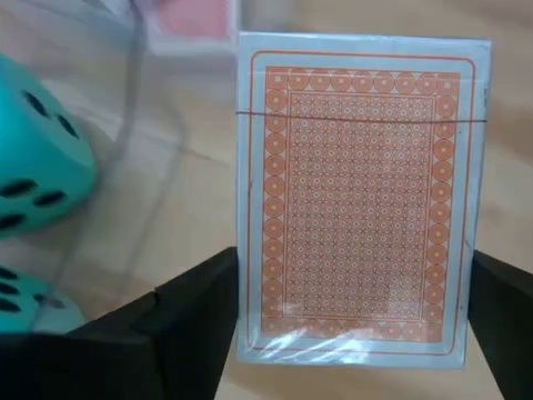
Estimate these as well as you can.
In the wrist camera image, what side-to-side and up-down translation aligns the tool tip with the playing card seen at column 361, row 106 (metres)?
right: 0.000 metres; up: 0.046 metres
